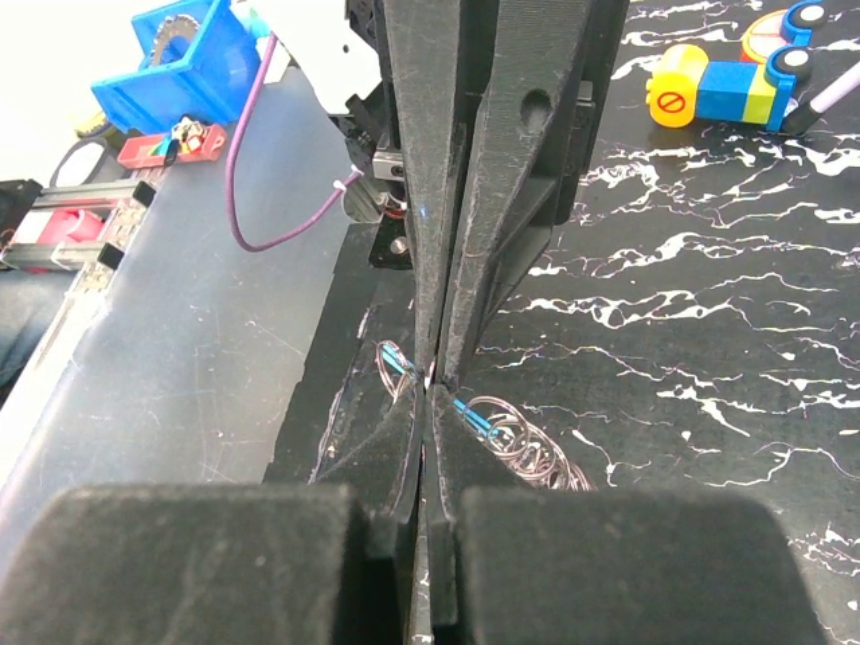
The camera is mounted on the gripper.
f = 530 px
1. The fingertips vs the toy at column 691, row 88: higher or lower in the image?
lower
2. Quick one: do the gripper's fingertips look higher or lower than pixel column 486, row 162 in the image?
lower
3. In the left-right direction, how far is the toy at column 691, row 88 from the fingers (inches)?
8.7 in to the right
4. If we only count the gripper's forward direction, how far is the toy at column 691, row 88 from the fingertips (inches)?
about 14.2 in
